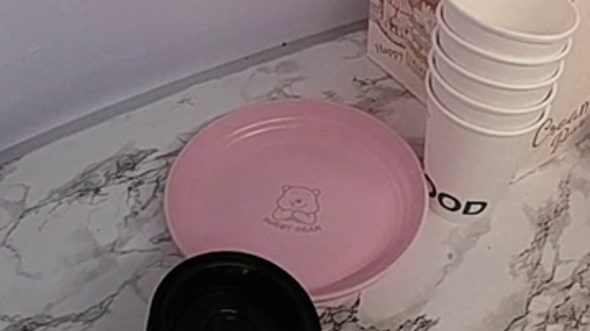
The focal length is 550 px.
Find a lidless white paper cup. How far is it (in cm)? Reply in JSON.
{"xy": [472, 159], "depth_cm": 34.9}
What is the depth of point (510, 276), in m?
0.377
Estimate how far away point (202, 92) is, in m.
0.536
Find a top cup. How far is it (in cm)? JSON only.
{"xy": [502, 10], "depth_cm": 32.1}
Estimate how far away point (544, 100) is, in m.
0.309
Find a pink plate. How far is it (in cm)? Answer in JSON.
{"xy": [305, 184], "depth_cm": 44.2}
